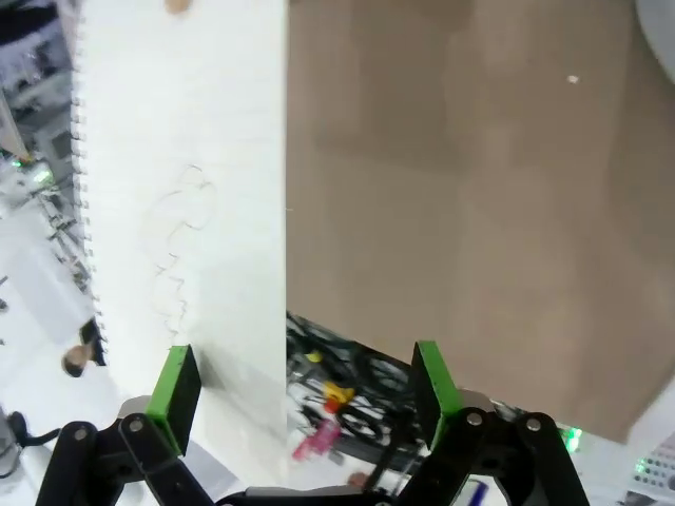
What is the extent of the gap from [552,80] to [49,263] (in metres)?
2.829

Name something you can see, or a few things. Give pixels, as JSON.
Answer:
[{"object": "faint grey pencil scribble", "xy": [174, 244]}]

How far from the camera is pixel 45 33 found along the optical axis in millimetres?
1368

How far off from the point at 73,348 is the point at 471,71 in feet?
9.905

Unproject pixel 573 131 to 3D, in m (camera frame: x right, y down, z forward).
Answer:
(0.155, -0.086, 0.210)

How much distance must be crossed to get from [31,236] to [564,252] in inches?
111.98

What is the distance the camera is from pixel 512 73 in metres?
0.211

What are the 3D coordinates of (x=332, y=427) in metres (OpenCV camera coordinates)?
(-0.015, 0.508, 1.100)

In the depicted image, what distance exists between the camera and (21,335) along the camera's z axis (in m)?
2.069

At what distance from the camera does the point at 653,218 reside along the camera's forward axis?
0.669 ft

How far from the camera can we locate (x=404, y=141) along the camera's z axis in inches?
11.65

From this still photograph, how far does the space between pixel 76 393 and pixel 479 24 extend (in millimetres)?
3092

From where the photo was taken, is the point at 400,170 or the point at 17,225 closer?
the point at 400,170

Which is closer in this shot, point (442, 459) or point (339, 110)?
point (442, 459)

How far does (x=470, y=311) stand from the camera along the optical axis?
37.3 centimetres

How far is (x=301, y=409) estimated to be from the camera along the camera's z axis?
1183 mm

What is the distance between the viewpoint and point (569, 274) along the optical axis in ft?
0.912

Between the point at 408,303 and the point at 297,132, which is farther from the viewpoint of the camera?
the point at 408,303
